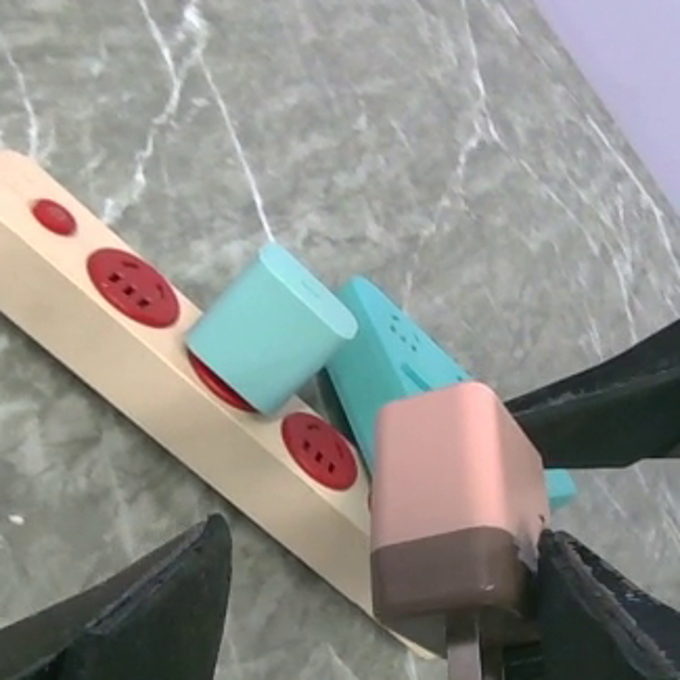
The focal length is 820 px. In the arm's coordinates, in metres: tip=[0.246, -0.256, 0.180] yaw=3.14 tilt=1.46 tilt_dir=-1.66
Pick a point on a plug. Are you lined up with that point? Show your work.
Plug: pixel (459, 488)
Going straight down, the gripper lands at: (380, 544)
Offset right in the image ≈ 0.005 m
Offset up in the image ≈ 0.007 m
Image right, in the arm's axes = (cos(yaw), sin(yaw)) = (cos(3.14), sin(3.14)) = (-1.000, 0.002)
Image up, in the arm's axes = (-sin(yaw), cos(yaw)) = (-0.002, -1.000)
Move = offset right × image right + offset up × image up = 0.005 × (-1.000, 0.002) + 0.007 × (-0.002, -1.000) = (-0.005, -0.007) m
Target = tip + move = (0.246, -0.256) + (-0.005, -0.007) = (0.241, -0.263) m
Length of the move = √((-0.005)² + (-0.007)²) = 0.009 m
Lined up (within 0.02 m)? 0.009 < 0.02, so yes
